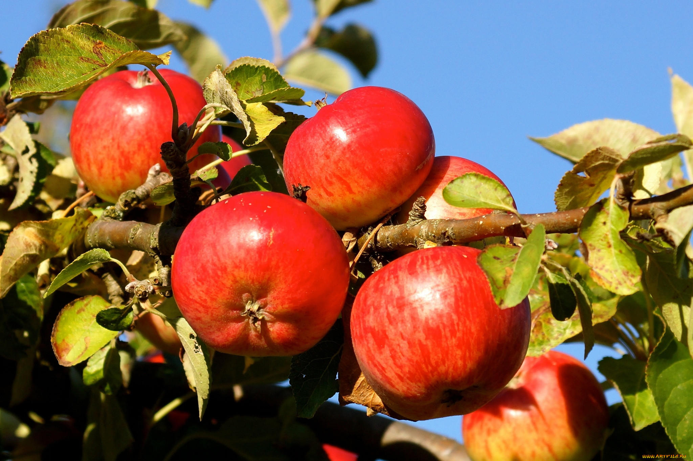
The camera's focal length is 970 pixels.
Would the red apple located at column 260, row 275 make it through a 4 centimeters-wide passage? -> no
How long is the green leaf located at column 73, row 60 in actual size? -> approximately 6.7 centimeters
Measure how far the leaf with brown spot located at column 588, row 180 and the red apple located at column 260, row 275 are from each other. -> approximately 14.6 centimeters
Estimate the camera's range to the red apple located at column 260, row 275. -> approximately 40.4 centimeters
